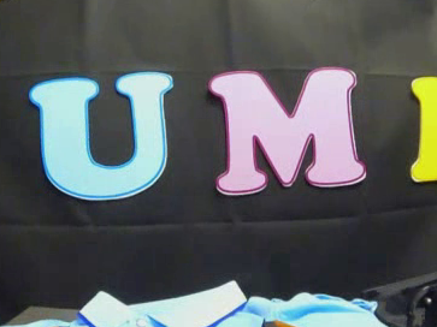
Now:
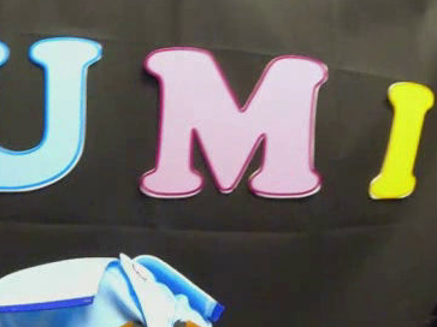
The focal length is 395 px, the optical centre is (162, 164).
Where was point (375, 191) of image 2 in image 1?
[416, 175]
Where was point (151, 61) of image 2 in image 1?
[213, 85]
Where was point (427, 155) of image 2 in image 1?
out of view
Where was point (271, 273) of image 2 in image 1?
[338, 254]
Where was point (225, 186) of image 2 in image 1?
[286, 181]
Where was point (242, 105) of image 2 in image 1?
[290, 112]
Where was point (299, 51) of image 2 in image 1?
[330, 62]
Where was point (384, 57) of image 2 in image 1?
[403, 58]
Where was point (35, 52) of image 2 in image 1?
[120, 85]
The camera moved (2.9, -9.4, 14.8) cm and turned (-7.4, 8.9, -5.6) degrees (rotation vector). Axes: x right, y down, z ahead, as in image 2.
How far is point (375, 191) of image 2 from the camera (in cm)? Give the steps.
In image 1: (416, 175)
Lens distortion: too large to triangulate
Estimated depth ≈ 75.8 cm
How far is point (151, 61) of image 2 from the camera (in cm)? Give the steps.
In image 1: (213, 85)
Lens distortion: too large to triangulate
Estimated depth ≈ 67.1 cm
